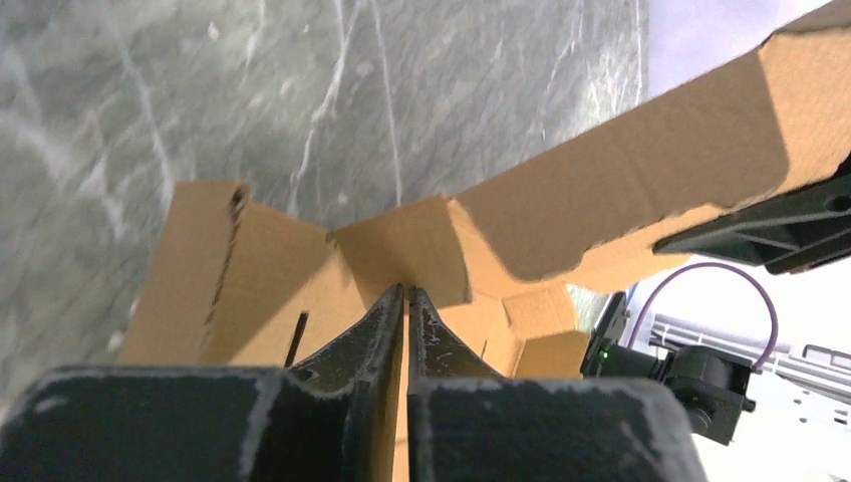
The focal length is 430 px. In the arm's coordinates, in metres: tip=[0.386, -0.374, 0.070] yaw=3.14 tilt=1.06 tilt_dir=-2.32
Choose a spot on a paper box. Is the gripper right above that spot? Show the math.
Paper box: pixel (740, 138)
Going straight down, the gripper lands at: (354, 280)
Gap right in the image ~ 0.012 m
Gap up in the image ~ 0.051 m
Image right, in the arm's axes = (cos(yaw), sin(yaw)) = (cos(3.14), sin(3.14)) = (-1.000, 0.002)
Image up, in the arm's axes = (-sin(yaw), cos(yaw)) = (-0.002, -1.000)
Move = gap right * image right + gap up * image up = 0.012 * (-1.000, 0.002) + 0.051 * (-0.002, -1.000) = (-0.012, -0.051) m
Target = tip + move = (0.386, -0.374) + (-0.012, -0.051) = (0.374, -0.425) m
Length of the move = sqrt((-0.012)**2 + (-0.051)**2) = 0.052 m
Lined up (within 0.02 m)? 0.052 >= 0.02, so no
